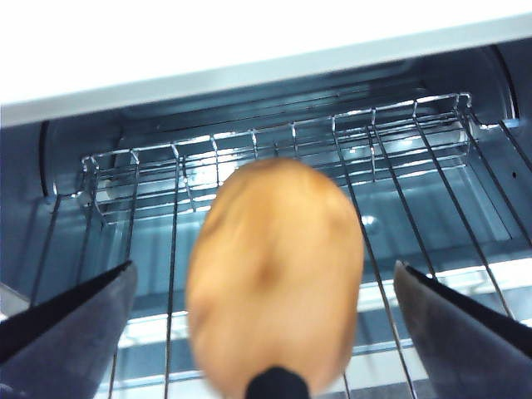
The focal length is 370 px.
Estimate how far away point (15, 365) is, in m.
0.073
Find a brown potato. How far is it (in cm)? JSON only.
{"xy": [276, 270], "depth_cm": 11.0}
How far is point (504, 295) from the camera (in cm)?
19.8
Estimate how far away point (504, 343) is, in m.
0.083
